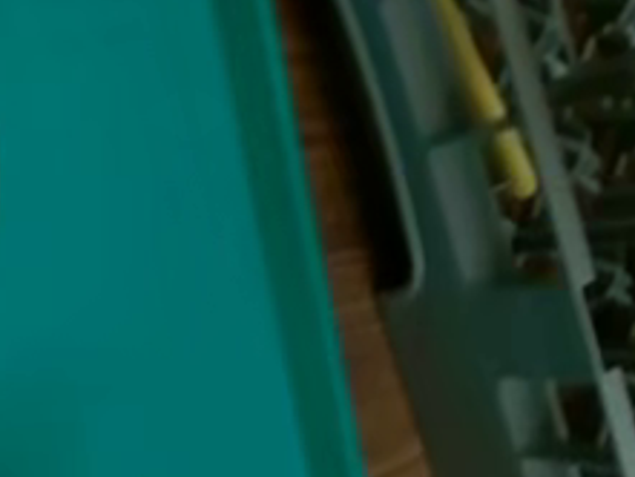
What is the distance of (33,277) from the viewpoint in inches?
11.90

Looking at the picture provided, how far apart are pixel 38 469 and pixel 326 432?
10.4 centimetres

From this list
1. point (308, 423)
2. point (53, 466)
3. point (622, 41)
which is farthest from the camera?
point (622, 41)

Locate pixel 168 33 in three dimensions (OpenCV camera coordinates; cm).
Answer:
(-5.2, -7.0, 33.2)

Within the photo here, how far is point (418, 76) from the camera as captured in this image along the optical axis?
1.031 ft

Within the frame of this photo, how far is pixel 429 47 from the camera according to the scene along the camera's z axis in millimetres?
312

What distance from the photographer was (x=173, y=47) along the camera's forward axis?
1.092 feet

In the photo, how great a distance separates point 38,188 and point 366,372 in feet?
0.47

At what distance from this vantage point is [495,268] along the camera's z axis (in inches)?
12.48

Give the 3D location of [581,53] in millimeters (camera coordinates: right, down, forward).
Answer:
(115, -80, 413)

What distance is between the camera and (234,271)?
0.34 m

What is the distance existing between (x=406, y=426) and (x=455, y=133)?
0.415 feet

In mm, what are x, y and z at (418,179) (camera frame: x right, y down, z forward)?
(35, -20, 326)

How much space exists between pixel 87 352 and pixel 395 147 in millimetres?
127

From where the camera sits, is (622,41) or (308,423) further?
(622,41)

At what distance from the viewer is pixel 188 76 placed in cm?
33.5

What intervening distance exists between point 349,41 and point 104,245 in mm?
111

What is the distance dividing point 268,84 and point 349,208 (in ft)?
0.20

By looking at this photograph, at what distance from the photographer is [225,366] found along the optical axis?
333 mm

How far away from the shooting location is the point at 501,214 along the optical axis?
12.17 inches

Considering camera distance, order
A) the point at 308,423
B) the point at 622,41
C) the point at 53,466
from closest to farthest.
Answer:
the point at 53,466 < the point at 308,423 < the point at 622,41
